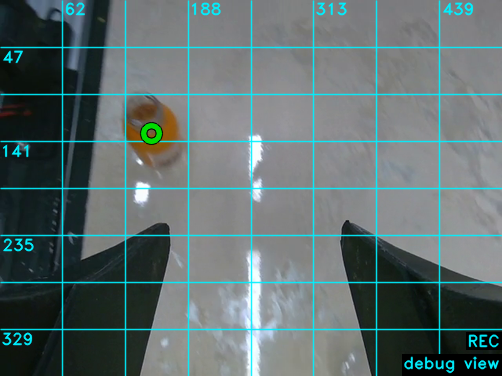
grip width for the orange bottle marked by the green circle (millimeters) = 60
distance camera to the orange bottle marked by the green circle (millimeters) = 333
